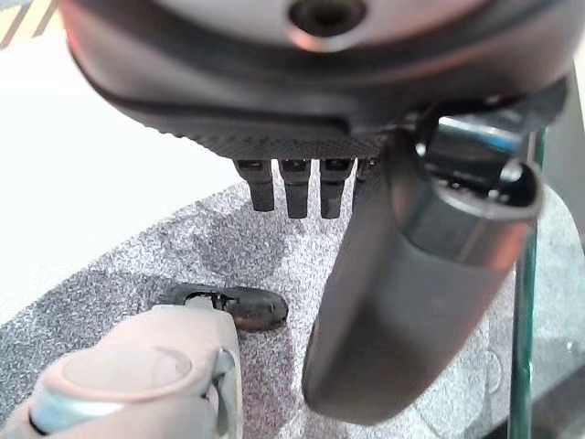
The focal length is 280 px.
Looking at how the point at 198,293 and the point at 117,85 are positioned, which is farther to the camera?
the point at 198,293

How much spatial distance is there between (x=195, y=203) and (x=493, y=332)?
0.644 meters

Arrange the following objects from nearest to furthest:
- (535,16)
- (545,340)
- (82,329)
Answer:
(535,16), (82,329), (545,340)

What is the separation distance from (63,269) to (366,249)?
538 mm

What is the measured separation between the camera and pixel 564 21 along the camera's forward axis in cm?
4.5

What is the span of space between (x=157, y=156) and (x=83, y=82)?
0.588ft

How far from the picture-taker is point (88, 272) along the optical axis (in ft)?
1.437

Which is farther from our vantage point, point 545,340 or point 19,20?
point 545,340

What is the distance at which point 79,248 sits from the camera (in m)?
0.440

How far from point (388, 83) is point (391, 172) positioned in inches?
0.71

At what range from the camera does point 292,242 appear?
1.688ft

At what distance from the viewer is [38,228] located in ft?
1.421

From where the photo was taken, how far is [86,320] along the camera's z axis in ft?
1.408

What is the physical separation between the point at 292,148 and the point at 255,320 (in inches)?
16.26

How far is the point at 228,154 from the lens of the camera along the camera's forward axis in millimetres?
89

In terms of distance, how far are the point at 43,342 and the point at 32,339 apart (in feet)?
0.053

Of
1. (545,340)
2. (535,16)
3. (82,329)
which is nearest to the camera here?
(535,16)

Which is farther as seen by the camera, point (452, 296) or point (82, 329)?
point (82, 329)

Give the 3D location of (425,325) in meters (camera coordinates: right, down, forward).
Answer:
(0.030, 0.024, 0.070)

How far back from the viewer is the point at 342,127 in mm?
63

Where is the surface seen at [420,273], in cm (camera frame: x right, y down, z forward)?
(2.5, 1.0, 6.2)

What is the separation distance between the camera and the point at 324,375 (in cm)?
9.4

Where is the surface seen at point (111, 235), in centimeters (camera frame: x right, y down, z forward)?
(-31.7, 0.7, 45.2)
